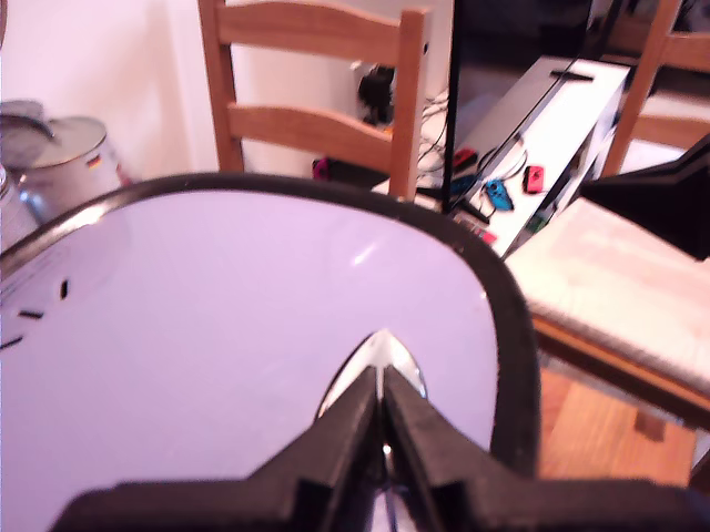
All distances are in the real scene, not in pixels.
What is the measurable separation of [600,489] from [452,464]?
0.03m

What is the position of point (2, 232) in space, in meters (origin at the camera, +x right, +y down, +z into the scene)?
(-0.256, -0.023, 0.363)

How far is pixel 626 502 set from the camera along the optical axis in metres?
0.05

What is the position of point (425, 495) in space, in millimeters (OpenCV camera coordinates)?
(10, 36, 77)

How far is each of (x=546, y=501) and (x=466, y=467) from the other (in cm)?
2.9

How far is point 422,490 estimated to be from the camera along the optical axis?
0.262 feet

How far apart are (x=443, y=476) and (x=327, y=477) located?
0.02m

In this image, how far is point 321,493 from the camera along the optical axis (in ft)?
0.22

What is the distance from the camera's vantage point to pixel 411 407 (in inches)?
4.12

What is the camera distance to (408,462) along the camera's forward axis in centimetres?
8.9

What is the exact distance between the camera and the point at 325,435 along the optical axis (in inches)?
3.69

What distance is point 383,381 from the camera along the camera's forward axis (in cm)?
12.0

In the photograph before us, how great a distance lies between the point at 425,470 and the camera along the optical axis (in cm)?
8.1

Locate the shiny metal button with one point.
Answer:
[377,357]
